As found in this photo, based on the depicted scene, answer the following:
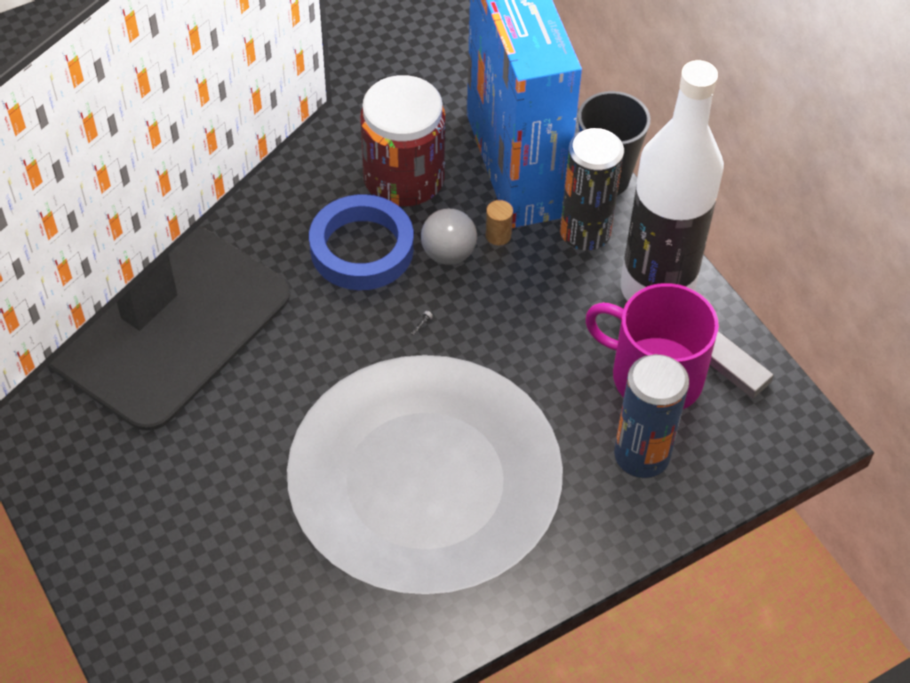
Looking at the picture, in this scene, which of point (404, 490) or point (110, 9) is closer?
point (110, 9)

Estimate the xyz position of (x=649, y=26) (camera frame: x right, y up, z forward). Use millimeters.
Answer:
(265, 429, 2119)

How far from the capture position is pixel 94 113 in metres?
1.274

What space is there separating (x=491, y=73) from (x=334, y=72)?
268 mm

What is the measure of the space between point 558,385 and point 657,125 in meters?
0.810

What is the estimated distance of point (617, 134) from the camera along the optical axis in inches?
64.79

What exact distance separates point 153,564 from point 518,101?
54.4 cm

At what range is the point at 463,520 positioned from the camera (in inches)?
55.89

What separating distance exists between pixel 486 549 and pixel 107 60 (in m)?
0.534

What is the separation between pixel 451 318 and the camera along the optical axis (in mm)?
1555

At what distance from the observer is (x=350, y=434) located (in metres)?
1.467

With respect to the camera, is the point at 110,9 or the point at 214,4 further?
the point at 214,4

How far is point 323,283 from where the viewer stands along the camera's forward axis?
1.579 metres

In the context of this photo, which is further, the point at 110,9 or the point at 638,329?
the point at 638,329

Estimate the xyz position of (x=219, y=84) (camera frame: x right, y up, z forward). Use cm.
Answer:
(-21.3, 23.2, 140.6)

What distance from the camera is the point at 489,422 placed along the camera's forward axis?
58.11 inches

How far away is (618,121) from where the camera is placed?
1.633 meters
